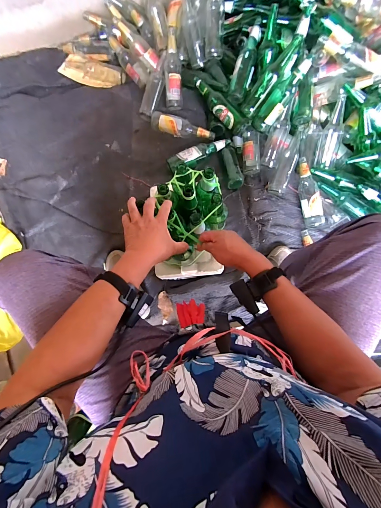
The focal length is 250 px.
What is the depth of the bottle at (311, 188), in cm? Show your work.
Opposite edges: (302, 157), (316, 227)
Physical span ~ 27.1 cm
Span in the image = sqrt((316 - 302)**2 + (227 - 157)**2) = 71 px
Depth = focal length * physical span / span in the image = 250 * 27.1 / 71 = 95.4 cm
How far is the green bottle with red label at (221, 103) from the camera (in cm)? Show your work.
Opposite edges: (194, 80), (242, 130)
Physical span ~ 25.9 cm
Span in the image = sqrt((242 - 194)**2 + (130 - 80)**2) = 69 px
Depth = focal length * physical span / span in the image = 250 * 25.9 / 69 = 93.8 cm
